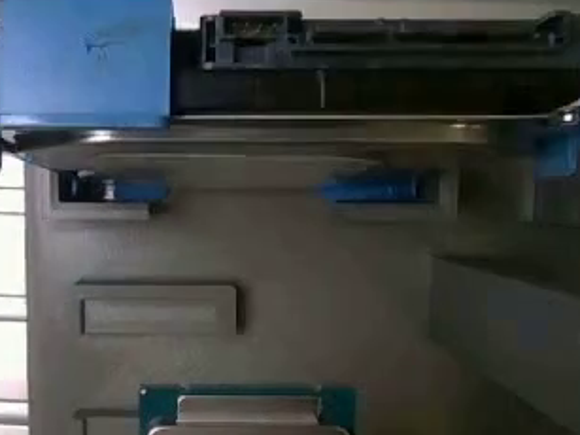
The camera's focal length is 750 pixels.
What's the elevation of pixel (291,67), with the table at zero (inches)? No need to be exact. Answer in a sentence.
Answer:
Its height is 6 inches.
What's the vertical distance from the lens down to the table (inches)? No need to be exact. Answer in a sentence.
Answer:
It's 11 inches up.
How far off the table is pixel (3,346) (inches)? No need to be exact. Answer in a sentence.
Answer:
It's 0 inches up.
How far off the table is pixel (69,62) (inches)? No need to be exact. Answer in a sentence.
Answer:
Its height is 6 inches.
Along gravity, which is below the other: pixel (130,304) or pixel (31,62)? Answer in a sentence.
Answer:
Pixel (130,304) is lower.
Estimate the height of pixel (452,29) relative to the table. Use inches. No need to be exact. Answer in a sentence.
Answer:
Its height is 6 inches.
